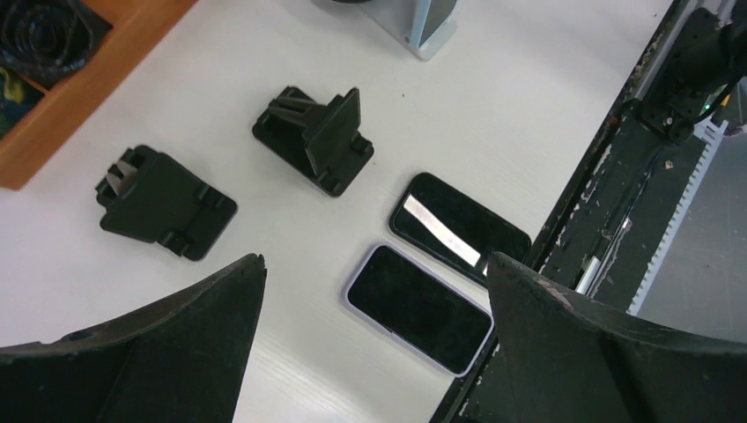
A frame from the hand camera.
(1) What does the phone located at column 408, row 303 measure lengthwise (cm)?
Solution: It's 14.9 centimeters long.
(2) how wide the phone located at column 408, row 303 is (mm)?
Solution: Roughly 73 millimeters.
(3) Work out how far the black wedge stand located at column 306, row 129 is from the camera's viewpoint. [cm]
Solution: Approximately 31.6 centimeters.
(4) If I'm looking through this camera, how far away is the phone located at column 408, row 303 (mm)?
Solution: About 384 millimeters from the camera.
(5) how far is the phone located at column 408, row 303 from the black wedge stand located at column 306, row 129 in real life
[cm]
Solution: About 19.5 centimeters apart.
